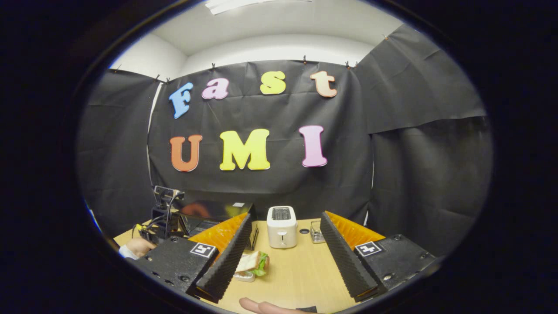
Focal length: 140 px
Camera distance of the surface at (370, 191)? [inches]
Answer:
33.5 in, roughly.
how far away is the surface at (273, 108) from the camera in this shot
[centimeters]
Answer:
90.2 cm or so.
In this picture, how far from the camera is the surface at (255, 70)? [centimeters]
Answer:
Somewhere near 90.0 cm.
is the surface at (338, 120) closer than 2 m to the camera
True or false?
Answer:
true
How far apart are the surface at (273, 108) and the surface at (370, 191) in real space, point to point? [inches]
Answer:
About 38.1 in apart.
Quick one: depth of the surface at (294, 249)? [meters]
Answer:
Approximately 0.497 m.
